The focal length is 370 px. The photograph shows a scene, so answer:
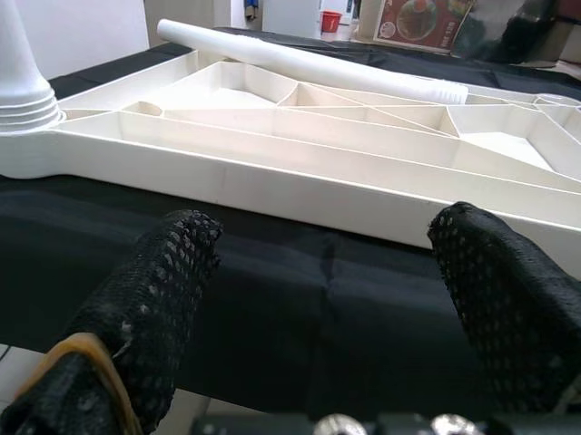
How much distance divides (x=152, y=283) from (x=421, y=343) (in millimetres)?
157

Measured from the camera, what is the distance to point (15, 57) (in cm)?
22.1

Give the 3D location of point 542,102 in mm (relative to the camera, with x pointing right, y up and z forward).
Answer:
(283, 128, 411)

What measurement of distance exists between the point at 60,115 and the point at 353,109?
23.2cm

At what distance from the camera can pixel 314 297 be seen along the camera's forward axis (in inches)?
7.84

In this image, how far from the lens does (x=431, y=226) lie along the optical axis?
0.338 ft

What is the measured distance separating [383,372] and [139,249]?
14.3cm

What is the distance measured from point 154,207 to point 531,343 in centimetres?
22.6

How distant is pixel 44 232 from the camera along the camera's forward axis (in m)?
0.223

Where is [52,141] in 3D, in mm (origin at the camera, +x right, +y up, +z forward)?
(-162, 50, 243)

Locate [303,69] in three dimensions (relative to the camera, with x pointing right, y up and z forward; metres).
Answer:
(0.012, 0.160, 0.397)

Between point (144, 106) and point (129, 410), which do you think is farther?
point (144, 106)

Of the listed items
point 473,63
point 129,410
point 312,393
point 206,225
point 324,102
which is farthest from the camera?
point 473,63

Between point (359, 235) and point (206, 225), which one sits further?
point (359, 235)

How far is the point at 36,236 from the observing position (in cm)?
22.1

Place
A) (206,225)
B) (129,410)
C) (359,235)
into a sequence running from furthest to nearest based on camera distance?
(359,235) > (206,225) > (129,410)

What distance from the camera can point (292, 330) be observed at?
0.185m

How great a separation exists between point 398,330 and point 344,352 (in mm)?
32

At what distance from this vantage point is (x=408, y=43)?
34.39 inches

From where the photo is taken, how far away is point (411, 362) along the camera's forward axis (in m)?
0.176

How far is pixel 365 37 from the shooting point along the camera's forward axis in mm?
927

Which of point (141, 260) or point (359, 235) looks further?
point (359, 235)

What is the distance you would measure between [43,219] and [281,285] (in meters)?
0.160
